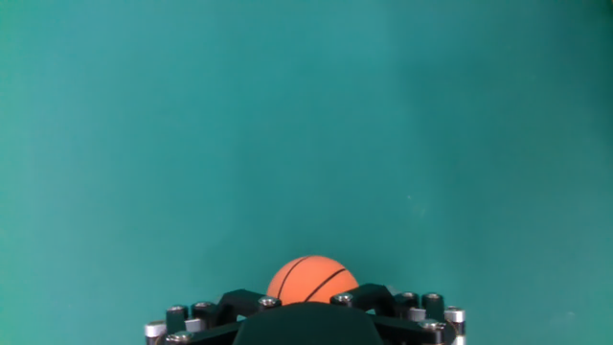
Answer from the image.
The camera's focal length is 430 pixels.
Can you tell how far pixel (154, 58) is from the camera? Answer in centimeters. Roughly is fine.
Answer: 33 centimeters
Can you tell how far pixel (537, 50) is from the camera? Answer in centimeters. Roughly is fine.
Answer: 32 centimeters
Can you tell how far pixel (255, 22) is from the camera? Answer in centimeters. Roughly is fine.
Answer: 33 centimeters
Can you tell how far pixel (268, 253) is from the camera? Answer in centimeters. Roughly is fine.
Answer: 31 centimeters
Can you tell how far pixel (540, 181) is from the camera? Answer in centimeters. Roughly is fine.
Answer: 31 centimeters
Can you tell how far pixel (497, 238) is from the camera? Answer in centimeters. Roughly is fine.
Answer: 30 centimeters
